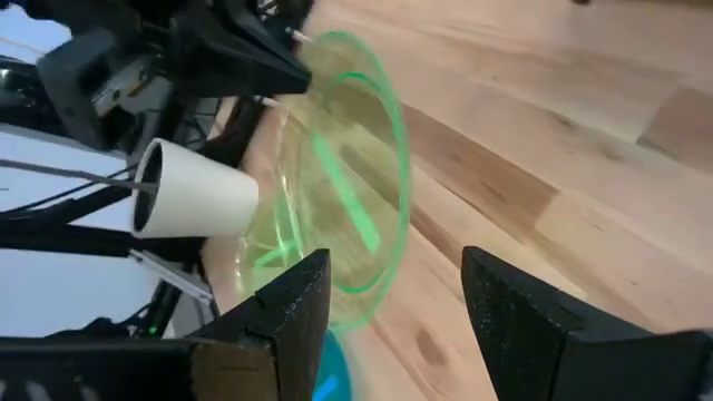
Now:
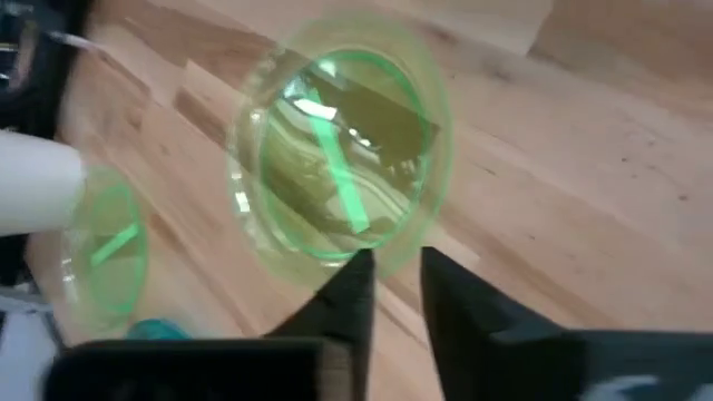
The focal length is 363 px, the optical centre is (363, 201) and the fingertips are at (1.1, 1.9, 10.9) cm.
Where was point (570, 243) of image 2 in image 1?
[669, 291]
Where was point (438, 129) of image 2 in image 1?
[556, 192]
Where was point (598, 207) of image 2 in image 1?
[697, 266]
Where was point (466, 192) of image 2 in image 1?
[577, 242]
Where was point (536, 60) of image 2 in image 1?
[645, 148]
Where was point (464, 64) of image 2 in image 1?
[581, 145]
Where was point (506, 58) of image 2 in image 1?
[618, 144]
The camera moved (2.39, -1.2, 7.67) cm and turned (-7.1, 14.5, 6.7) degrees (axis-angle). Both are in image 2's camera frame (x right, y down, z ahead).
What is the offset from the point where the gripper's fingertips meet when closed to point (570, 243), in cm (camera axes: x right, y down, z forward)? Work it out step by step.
In image 1: (669, 291)
Lens distortion: small
Corrected for the turn = (669, 291) rotated by (7.1, -14.5, -6.7) degrees = (538, 209)
Shift in y = 209 - 243 = -34 px
Pixels from centre = 209 - 201 = 8 px
Depth = (focal length * move down - pixels from centre * move ahead) / shift = (363 * (-1.2) - 8 * 7.67) / (-34) = (-435.6 - 61.36) / (-34) = -496.96 / (-34) = 14.6 cm
Right of the camera = (x - centre x) * depth / focal length = (570 - 363) * 14.6 / 363 = 8.3 cm
Down from the camera = (y - centre y) * depth / focal length = (243 - 201) * 14.6 / 363 = 1.7 cm
Offset = (right, down, depth) - fingertips = (8.3, 1.7, 14.6) - (1.1, 1.9, 10.9) = (7.2, -0.2, 3.7) cm
Would the fingertips close on that exact spot? no
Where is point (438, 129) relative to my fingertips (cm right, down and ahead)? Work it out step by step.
In image 1: (556, 192)
Lens distortion: small
Corrected for the turn = (556, 192) rotated by (7.1, -14.5, -6.7) degrees = (447, 134)
Shift in x = 447 - 438 = 9 px, too small to triangulate
Estimated depth: about 18.5 cm
Right of the camera = (x - centre x) * depth / focal length = (438 - 363) * 18.5 / 363 = 3.8 cm
Down from the camera = (y - centre y) * depth / focal length = (129 - 201) * 18.5 / 363 = -3.7 cm
Offset = (right, down, depth) - fingertips = (3.8, -3.7, 18.5) - (1.1, 1.9, 10.9) = (2.7, -5.6, 7.6) cm
Would the fingertips close on that exact spot? no
